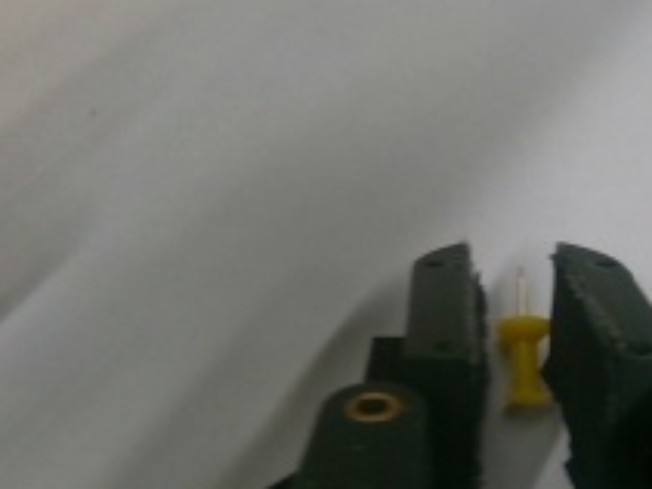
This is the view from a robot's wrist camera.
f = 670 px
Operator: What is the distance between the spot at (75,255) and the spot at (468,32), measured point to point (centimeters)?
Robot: 9.1
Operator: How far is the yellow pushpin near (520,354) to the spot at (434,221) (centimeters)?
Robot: 3.9
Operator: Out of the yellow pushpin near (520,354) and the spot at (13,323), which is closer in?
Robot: yellow pushpin near (520,354)
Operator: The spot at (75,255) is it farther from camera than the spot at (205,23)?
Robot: No.
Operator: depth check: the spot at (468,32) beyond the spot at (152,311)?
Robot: Yes.
